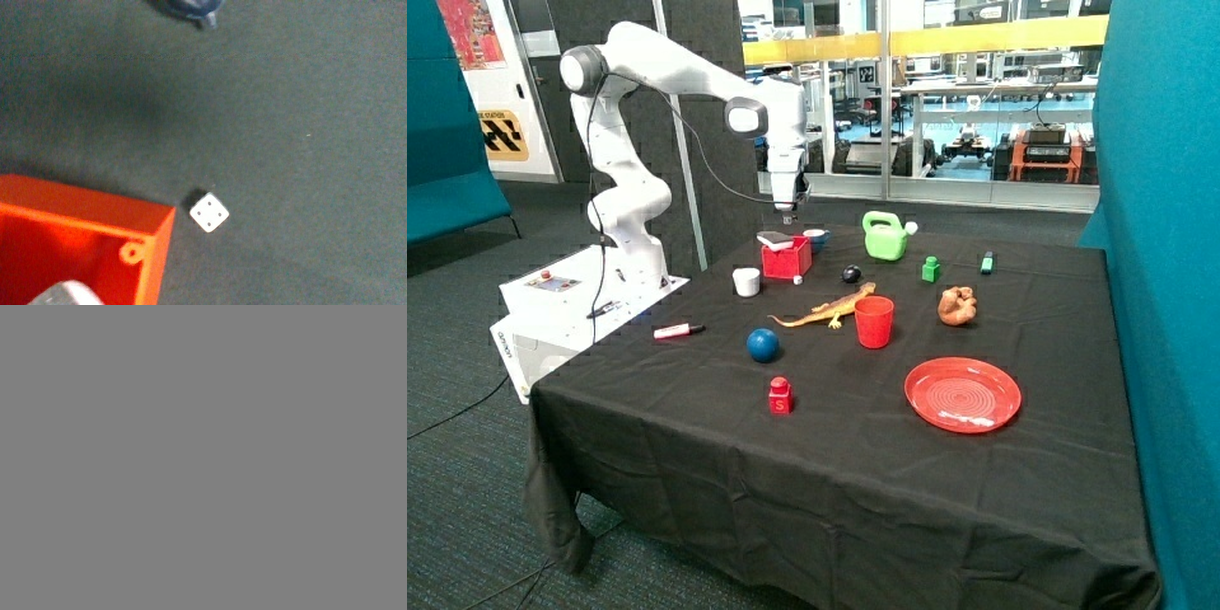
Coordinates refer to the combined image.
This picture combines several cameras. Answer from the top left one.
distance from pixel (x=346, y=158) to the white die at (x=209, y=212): 8.8 centimeters
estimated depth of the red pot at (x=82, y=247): 23.3 centimeters
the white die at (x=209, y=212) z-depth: 21.7 centimeters
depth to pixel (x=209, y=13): 21.4 centimeters
